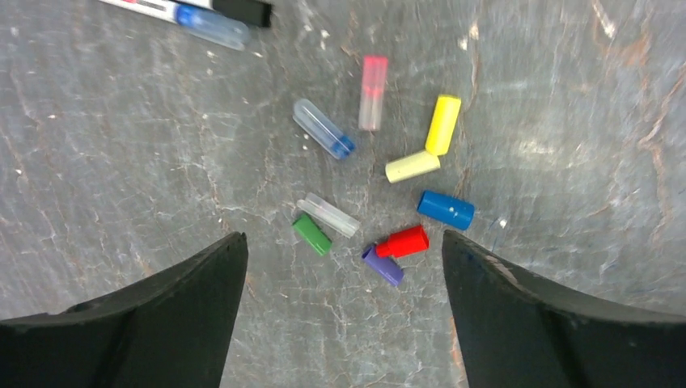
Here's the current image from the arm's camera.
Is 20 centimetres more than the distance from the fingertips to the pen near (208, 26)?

yes

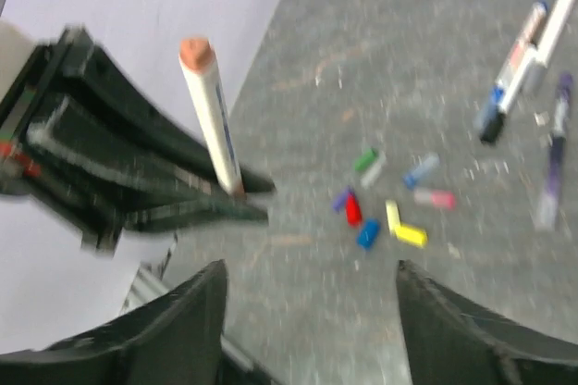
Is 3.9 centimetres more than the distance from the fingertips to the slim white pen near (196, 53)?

no

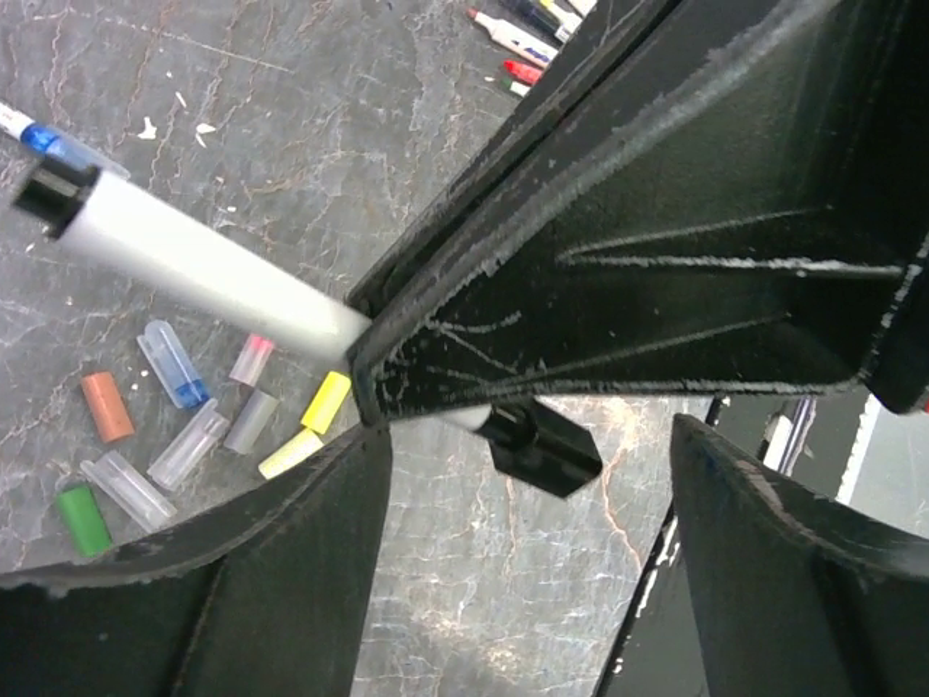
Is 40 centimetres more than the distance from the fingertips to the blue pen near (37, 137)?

yes

